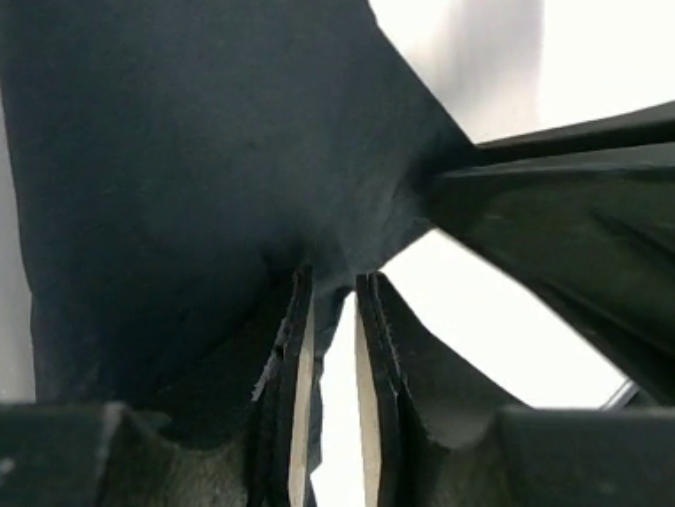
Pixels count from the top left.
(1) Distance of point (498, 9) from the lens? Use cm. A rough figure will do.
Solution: Estimated at 18 centimeters.
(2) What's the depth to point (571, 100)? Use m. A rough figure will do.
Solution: Its depth is about 0.21 meters.
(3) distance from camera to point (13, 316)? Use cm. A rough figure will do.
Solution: It's 12 centimeters away.
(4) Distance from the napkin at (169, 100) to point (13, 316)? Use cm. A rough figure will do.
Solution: Approximately 5 centimeters.
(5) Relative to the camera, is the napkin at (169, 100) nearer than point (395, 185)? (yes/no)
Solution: yes
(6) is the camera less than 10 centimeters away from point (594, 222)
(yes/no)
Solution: no
